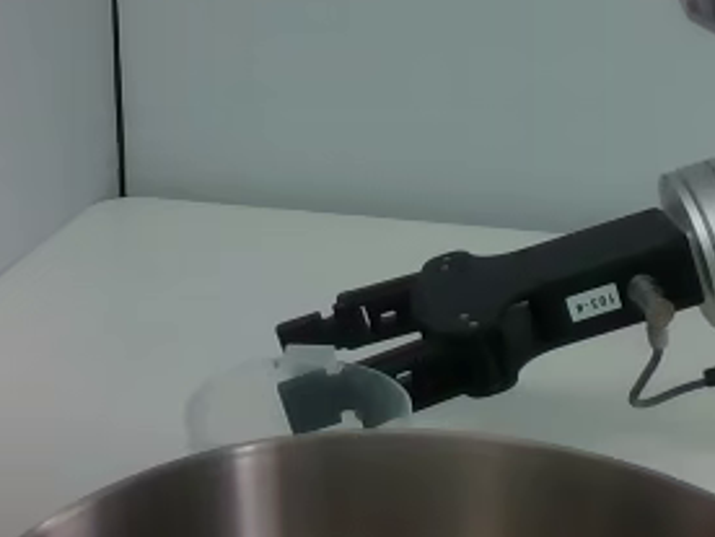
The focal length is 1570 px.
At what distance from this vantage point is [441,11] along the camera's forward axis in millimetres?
842

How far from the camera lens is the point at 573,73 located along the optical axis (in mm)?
837

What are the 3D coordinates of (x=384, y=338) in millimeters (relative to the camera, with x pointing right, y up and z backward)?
(10, -26, -599)

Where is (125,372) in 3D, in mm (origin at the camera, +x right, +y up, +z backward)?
(-102, -46, -699)

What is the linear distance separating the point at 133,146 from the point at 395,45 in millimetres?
174

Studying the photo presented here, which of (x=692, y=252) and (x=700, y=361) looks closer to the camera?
(x=692, y=252)

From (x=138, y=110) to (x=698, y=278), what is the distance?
0.432 m

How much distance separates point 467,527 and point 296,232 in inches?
17.98

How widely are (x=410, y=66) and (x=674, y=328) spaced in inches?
8.42

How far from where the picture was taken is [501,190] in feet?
2.860

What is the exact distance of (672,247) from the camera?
0.569 m

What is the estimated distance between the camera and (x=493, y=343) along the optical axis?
1.881 feet

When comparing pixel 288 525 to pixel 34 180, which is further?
pixel 34 180

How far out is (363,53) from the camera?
862 millimetres

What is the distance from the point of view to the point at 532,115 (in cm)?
85.1

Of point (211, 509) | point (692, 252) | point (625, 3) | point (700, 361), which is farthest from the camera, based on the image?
point (625, 3)

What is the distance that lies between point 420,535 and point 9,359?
33.5cm

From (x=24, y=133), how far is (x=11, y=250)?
0.061m

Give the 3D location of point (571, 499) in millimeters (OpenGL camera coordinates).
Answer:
(54, -59, -414)

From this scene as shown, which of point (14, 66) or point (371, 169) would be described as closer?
point (14, 66)

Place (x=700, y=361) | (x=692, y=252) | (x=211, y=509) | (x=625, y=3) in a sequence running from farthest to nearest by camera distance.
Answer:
(x=625, y=3)
(x=700, y=361)
(x=692, y=252)
(x=211, y=509)

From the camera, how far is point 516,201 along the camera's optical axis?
2.861ft

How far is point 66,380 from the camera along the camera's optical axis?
0.690 meters
